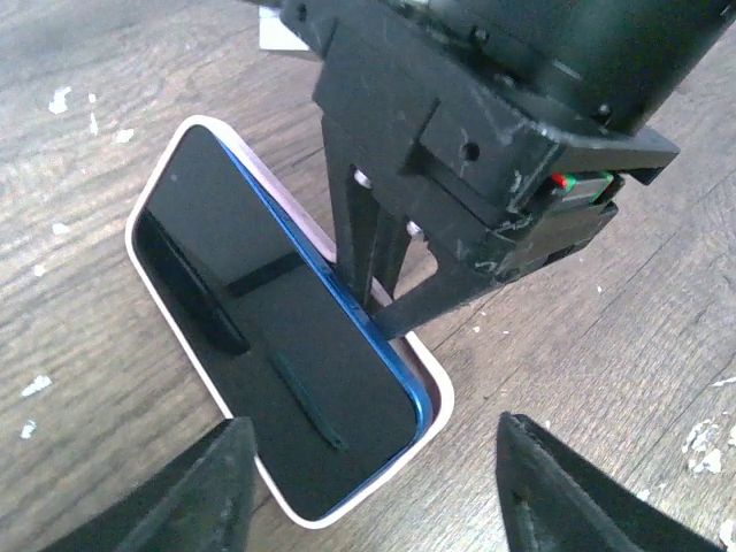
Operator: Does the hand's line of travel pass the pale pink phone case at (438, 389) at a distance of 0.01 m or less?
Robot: No
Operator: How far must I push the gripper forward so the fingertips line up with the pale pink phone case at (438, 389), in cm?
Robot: 4.0 cm
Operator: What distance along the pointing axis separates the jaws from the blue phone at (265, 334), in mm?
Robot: 65 mm
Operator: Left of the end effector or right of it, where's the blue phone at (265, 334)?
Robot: Left
